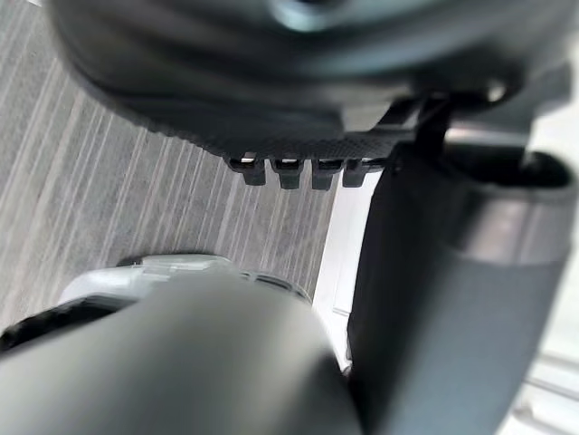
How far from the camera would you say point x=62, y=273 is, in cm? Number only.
52.5

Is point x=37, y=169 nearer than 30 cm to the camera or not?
Nope

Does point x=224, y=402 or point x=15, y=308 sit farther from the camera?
point x=15, y=308

